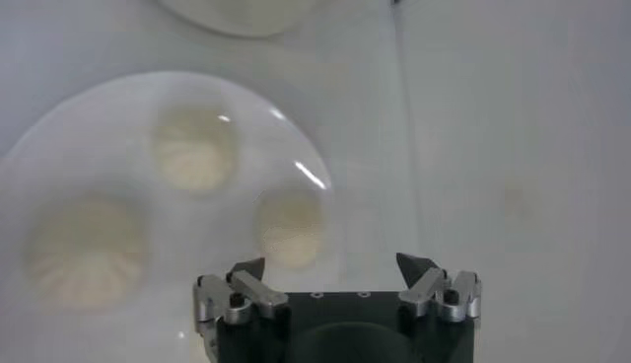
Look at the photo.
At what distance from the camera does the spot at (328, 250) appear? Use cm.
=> 39.0 cm
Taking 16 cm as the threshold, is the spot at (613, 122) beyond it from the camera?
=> yes
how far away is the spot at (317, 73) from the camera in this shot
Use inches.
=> 16.9 in
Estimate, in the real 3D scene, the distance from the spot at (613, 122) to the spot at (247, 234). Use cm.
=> 41.0 cm
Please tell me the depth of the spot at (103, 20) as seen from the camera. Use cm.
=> 29.7 cm
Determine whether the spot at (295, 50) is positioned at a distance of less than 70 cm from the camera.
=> yes
